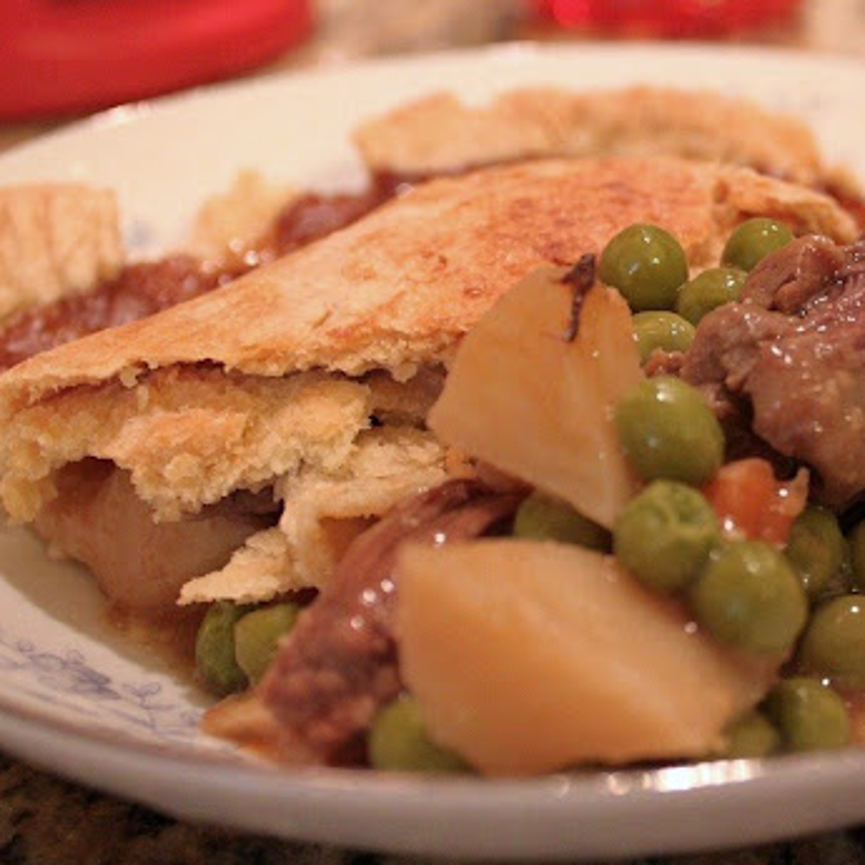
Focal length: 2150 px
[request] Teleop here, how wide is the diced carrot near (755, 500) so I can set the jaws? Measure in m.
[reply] 0.011 m, roughly.
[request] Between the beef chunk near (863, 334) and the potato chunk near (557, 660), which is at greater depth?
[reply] The beef chunk, it's more distant.
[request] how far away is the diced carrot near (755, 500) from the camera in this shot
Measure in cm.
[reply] Approximately 23.2 cm.
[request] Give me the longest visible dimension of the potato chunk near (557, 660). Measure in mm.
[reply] About 35 mm, I think.
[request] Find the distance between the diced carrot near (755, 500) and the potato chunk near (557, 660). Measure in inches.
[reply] Best guess: 1.4 in.
